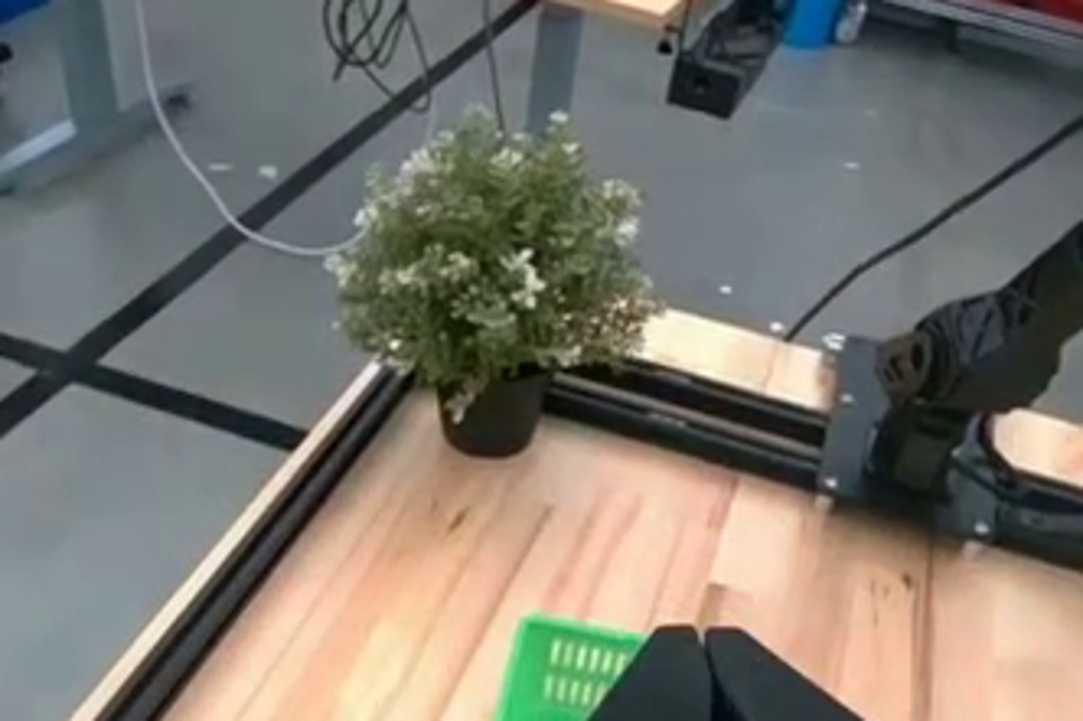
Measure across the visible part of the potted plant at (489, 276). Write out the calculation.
Real span ≈ 16.7 cm
Edges: (392, 365), (595, 180)
Span in pixels = √((595 - 392)² + (365 - 180)²) = 275 px
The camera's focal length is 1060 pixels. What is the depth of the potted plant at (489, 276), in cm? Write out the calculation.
Depth = focal length × real span / span in pixels = 1060 × 16.7 / 275 = 64.4 cm
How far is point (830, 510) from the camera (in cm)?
75.4
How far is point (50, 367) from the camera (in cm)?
205.1
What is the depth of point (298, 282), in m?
2.40
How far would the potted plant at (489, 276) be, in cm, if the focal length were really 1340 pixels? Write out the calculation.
Depth = focal length × real span / span in pixels = 1340 × 16.7 / 275 = 81.4 cm
